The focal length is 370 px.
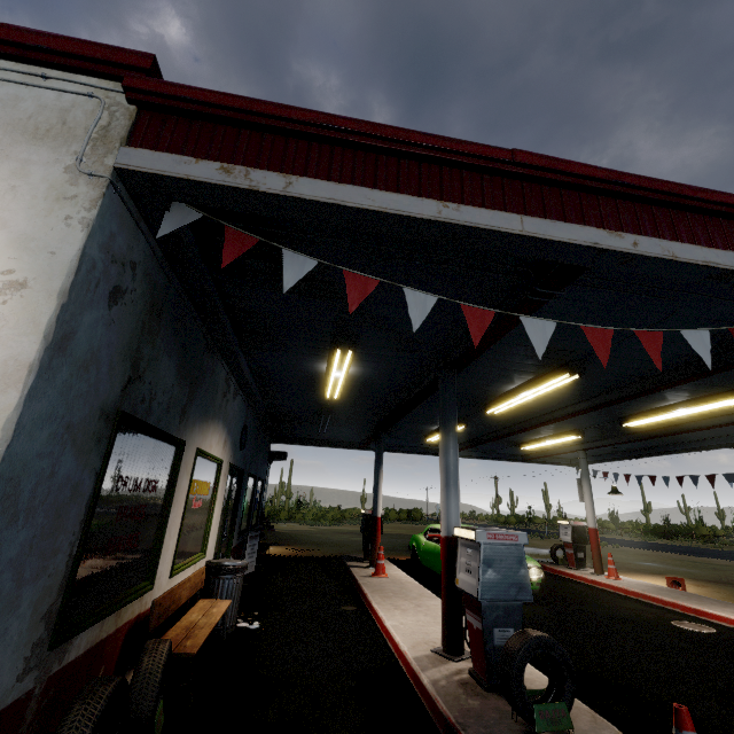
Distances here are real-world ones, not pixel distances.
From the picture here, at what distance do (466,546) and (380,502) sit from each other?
22.4 ft

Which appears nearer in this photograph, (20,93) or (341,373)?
(20,93)

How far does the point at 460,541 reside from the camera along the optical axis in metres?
4.68

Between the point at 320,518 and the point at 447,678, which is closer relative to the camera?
the point at 447,678

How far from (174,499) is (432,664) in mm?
3648

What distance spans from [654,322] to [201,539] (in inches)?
289

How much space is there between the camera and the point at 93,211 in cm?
236

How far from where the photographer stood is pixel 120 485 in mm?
3182

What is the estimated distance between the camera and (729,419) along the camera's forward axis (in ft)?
27.5

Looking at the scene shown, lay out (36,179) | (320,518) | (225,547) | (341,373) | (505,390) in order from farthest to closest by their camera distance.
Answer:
(320,518), (225,547), (505,390), (341,373), (36,179)

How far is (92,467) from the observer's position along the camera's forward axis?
263cm

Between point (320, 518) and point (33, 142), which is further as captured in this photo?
point (320, 518)

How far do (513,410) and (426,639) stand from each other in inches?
219

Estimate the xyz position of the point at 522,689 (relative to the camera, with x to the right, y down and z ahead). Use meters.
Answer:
(1.34, 2.78, 3.16)

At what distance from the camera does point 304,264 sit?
290 centimetres

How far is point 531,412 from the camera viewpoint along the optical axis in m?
9.22

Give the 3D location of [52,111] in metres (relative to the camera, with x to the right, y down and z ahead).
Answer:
(-2.19, -1.78, 2.56)

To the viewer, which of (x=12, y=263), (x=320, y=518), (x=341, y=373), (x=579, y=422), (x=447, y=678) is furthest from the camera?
(x=320, y=518)

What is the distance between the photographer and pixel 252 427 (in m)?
9.76

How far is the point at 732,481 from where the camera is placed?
10203 mm

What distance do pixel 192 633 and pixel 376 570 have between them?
6.14 m

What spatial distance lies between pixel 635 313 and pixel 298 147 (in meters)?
4.29

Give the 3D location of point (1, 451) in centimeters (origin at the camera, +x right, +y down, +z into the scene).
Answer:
(-183, 42, 184)
